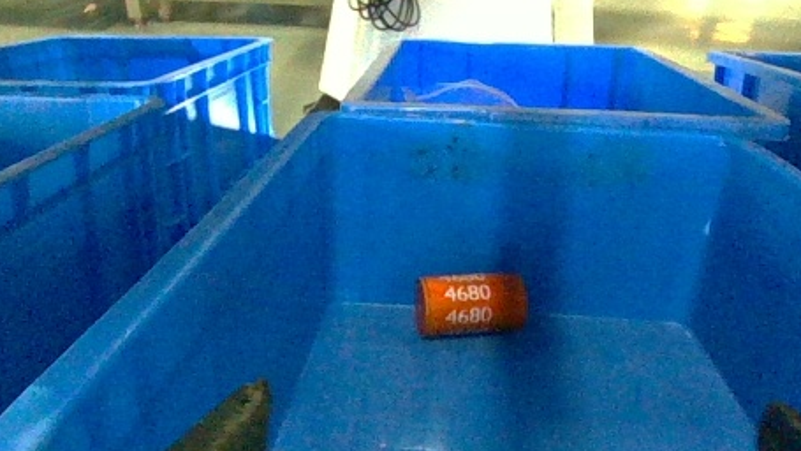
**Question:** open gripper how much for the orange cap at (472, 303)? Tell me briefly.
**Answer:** roughly 1.7 inches

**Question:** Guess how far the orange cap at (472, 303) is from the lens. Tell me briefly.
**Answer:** Roughly 20.7 inches.

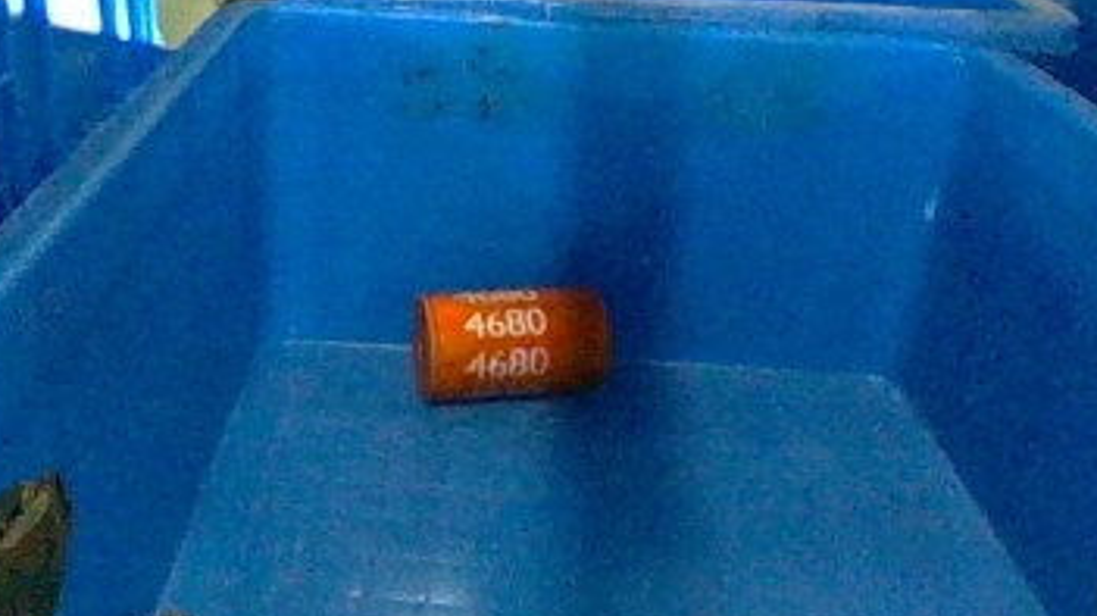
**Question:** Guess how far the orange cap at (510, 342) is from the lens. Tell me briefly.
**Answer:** Roughly 20.7 inches.

